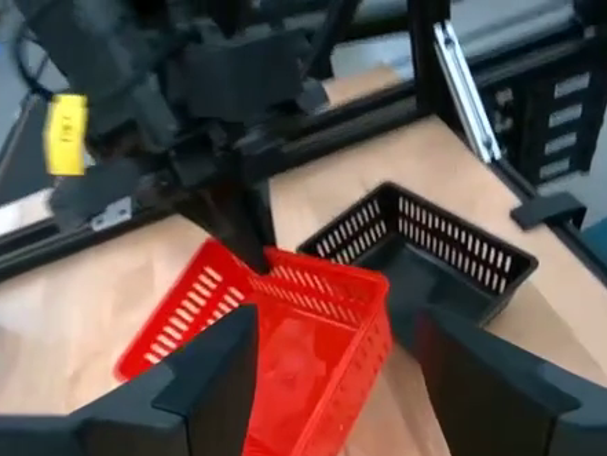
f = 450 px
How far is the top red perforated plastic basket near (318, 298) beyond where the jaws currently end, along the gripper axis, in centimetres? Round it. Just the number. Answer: 15
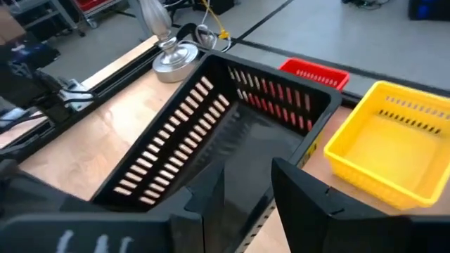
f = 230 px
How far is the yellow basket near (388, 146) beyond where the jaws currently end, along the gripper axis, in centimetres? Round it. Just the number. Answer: 20
